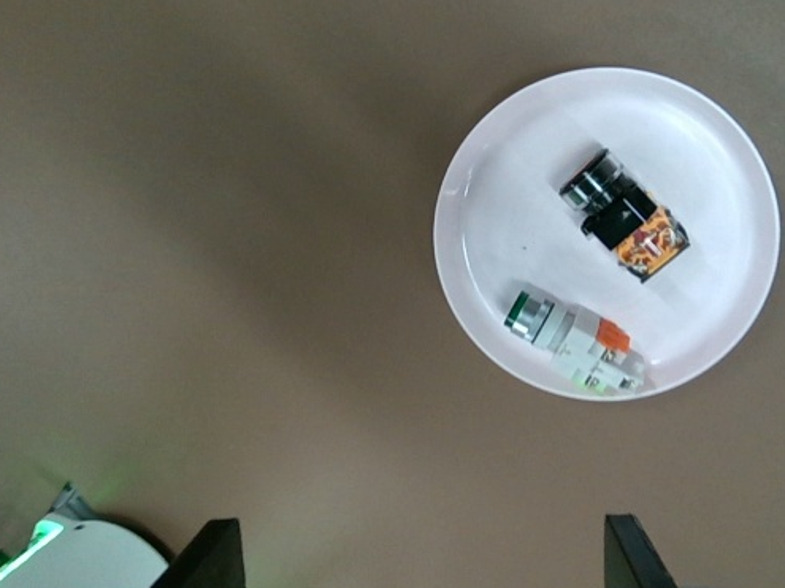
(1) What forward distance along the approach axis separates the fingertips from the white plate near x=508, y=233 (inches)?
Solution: 8.2 in along the approach axis.
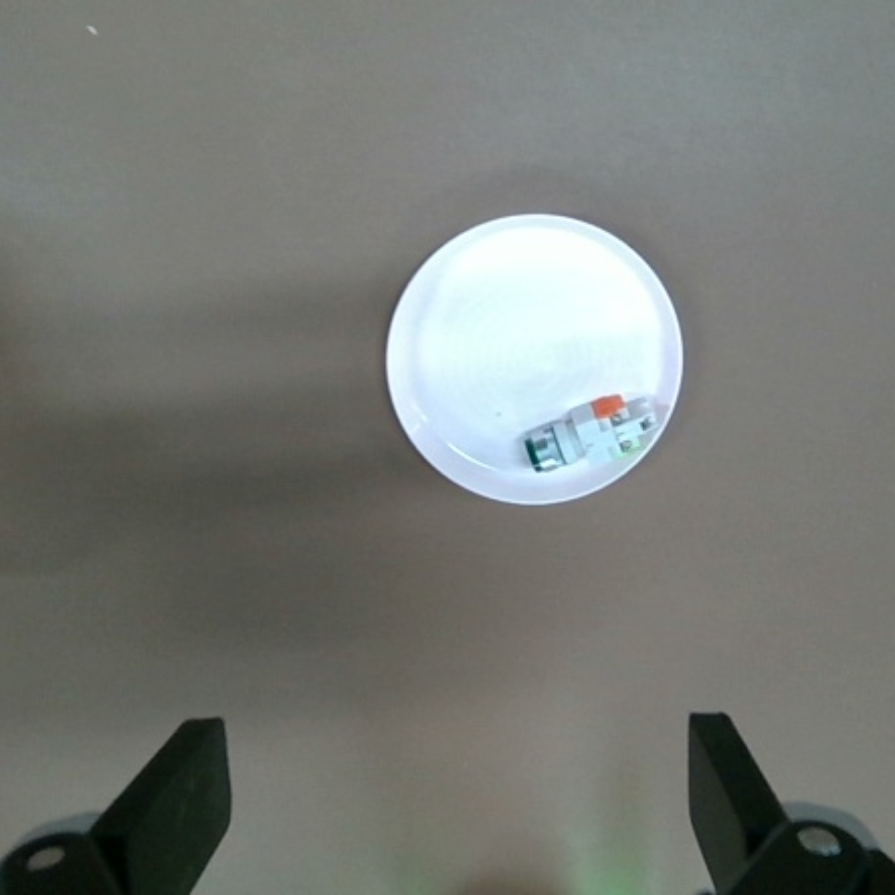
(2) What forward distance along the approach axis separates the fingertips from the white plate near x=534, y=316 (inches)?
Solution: 13.5 in along the approach axis.
